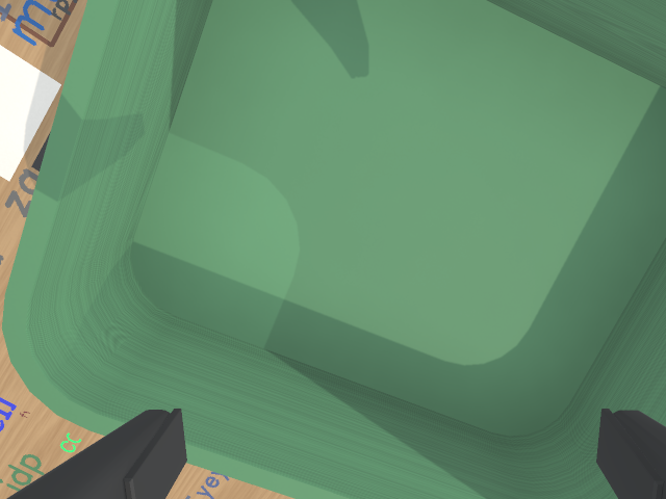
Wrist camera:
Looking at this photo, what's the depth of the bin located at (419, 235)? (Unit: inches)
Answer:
The bin located at (419, 235) sits about 8.0 in away.
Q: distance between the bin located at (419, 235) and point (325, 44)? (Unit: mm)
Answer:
It's about 77 mm.
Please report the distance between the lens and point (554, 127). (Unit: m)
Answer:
Roughly 0.191 m.
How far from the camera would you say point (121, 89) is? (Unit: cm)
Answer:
Around 14.2 cm.
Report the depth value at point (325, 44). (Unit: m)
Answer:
About 0.186 m.
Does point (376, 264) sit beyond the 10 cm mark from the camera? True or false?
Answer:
True.
